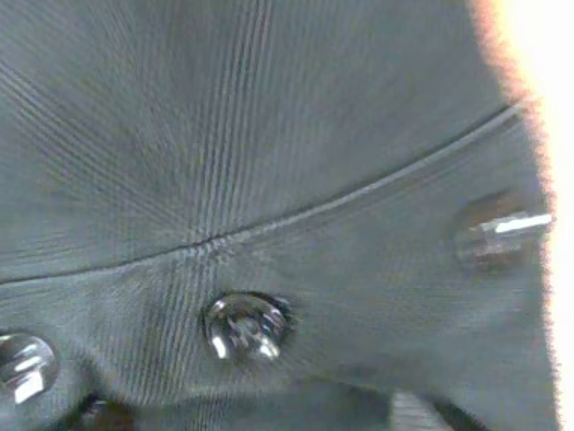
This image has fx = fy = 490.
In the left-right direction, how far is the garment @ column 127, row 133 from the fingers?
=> Close to 4.2 cm to the left.
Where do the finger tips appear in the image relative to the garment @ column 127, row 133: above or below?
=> In the image, the finger tips are below the garment @ column 127, row 133.
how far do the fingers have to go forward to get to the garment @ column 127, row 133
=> Looks like 6.4 cm.
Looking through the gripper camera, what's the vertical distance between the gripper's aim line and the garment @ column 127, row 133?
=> Moving 3.6 cm up aligns it.
